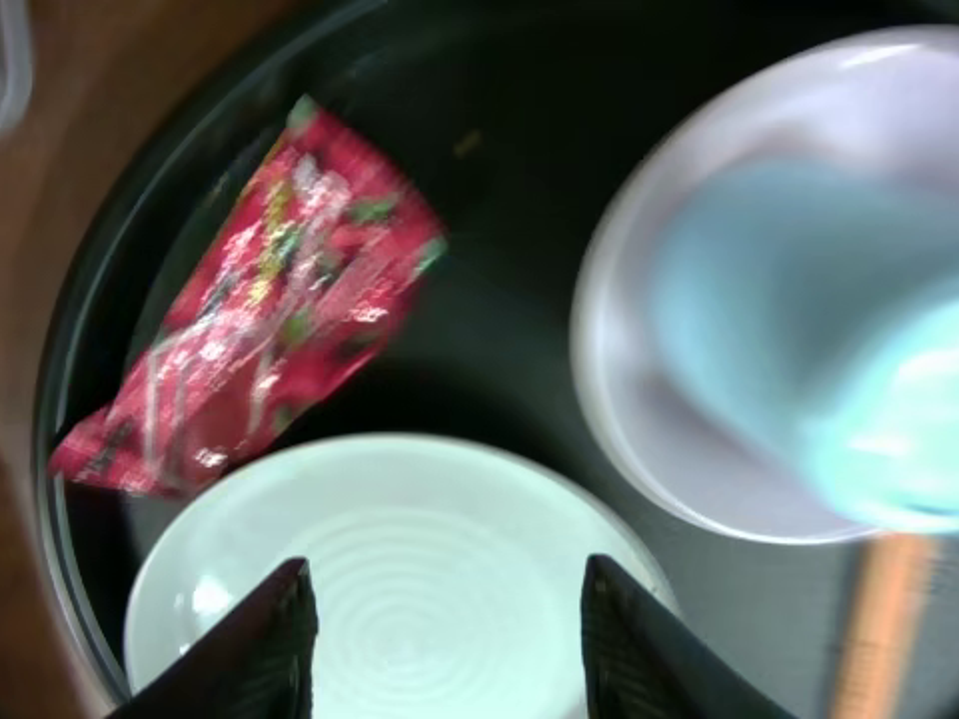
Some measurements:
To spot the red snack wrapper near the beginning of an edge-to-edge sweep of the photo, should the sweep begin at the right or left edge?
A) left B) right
A) left
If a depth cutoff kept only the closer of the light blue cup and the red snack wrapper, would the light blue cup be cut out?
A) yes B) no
B) no
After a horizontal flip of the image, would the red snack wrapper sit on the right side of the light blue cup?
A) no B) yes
B) yes
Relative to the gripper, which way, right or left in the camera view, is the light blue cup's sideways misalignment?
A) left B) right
B) right
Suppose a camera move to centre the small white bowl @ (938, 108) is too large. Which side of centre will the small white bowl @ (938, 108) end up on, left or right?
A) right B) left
B) left
